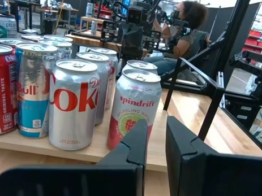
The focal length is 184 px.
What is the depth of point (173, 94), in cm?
71.7
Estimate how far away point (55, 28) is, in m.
5.639
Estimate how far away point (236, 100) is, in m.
0.780
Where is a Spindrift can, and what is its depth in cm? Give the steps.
Position in the image: (133, 108)
Edges: (113, 106), (155, 114)
Span in the image = sqrt((155 - 113)^2 + (114 - 106)^2) = 43 px
Actual span ≈ 6.5 cm
Depth = focal length * actual span / span in the image = 184 * 6.5 / 43 = 27.8 cm
